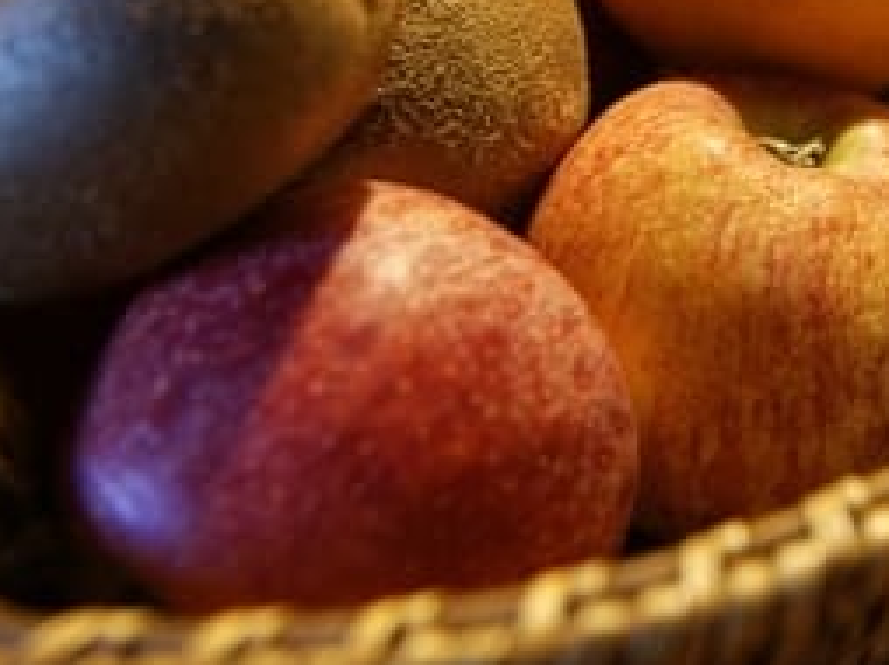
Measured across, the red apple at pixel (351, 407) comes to 3.1 inches.
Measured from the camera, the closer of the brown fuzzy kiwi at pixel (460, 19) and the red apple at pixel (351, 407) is the red apple.
